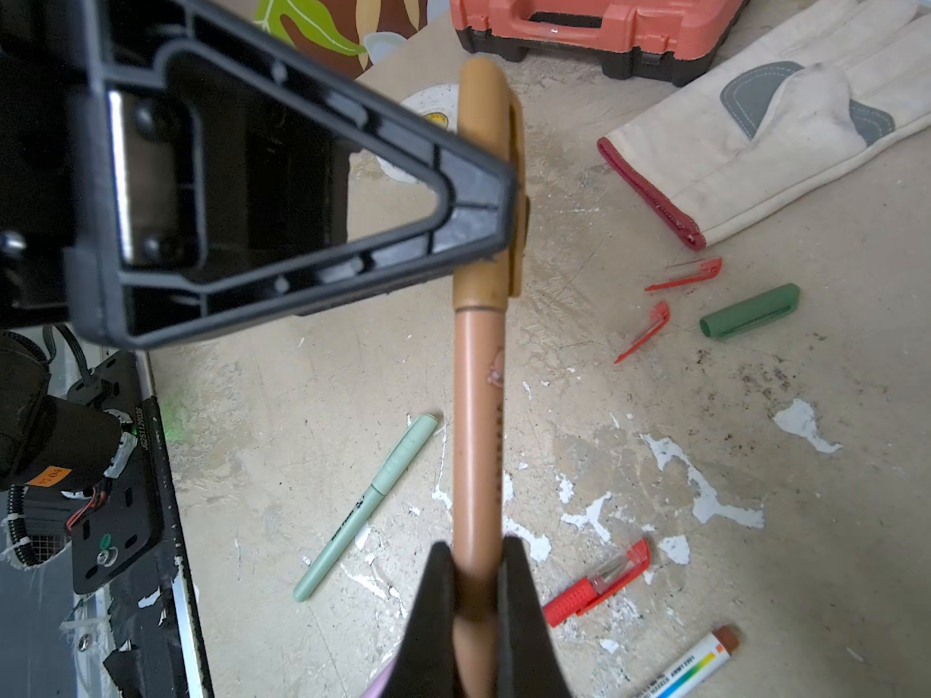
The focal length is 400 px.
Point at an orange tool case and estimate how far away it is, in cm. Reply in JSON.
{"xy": [654, 30], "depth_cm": 32.7}
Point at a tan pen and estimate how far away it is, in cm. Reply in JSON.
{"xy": [487, 283], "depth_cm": 8.4}
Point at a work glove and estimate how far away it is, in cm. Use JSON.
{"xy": [856, 72], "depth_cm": 29.4}
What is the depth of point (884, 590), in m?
0.189
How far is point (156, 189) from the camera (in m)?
0.078
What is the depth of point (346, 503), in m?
0.280
